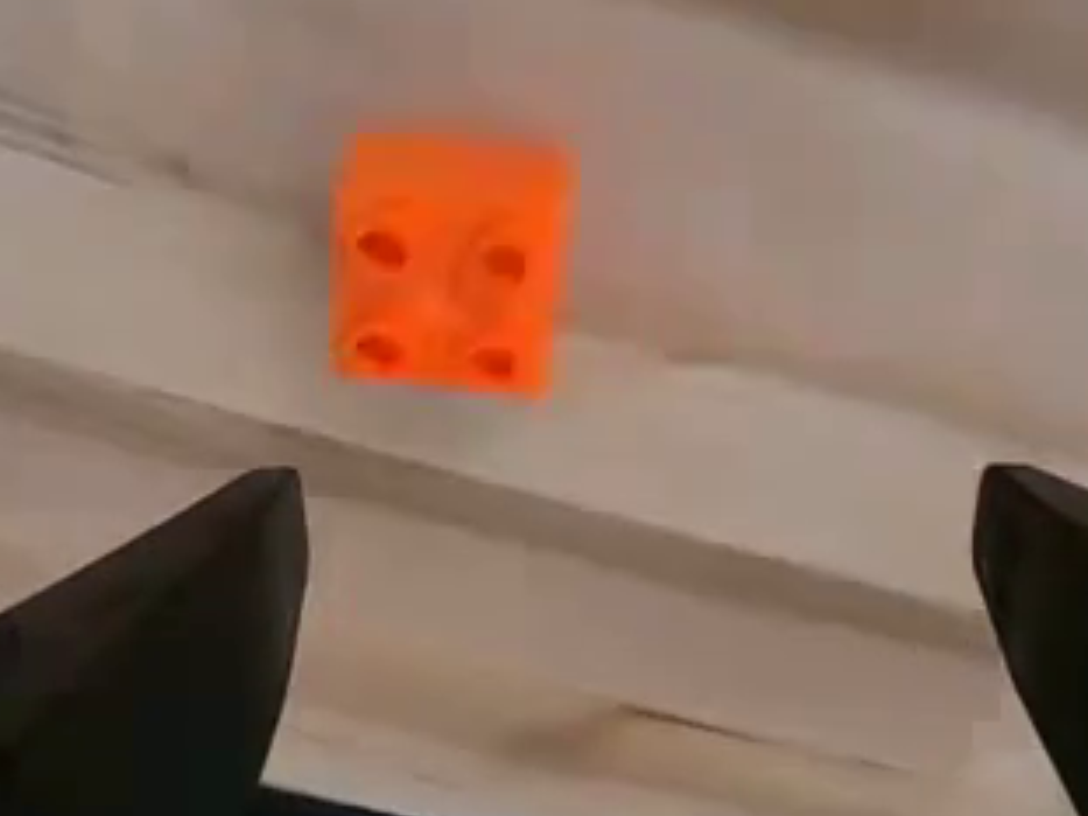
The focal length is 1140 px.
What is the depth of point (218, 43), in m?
0.155
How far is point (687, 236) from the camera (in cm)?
16.7
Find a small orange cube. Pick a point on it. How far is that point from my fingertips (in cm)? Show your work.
Where the fingertips would meet: at (658, 513), depth ≈ 10.9 cm
Small orange cube: at (449, 257), depth ≈ 14.7 cm
Ahead = object depth - fingertip depth = 14.7 - 10.9 = 3.8 cm
Right of the fingertips ≈ -2.3 cm
Down from the fingertips ≈ -2.6 cm
Straight-line distance = √(ahead² + right² + down²) = √(3.8² + (-2.3)² + (-2.6)²) = 5.1 cm
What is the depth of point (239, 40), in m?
0.155
